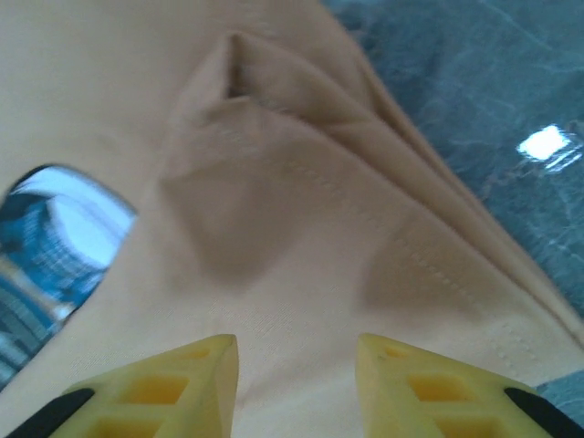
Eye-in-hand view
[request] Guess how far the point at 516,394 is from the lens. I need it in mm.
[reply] around 62 mm
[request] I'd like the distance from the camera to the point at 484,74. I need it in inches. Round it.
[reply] around 3 in
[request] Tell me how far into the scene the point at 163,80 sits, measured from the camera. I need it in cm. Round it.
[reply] around 9 cm
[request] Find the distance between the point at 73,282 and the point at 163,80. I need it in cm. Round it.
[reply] around 8 cm
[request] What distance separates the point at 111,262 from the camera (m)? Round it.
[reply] around 0.12 m
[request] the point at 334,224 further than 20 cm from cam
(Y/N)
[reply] N
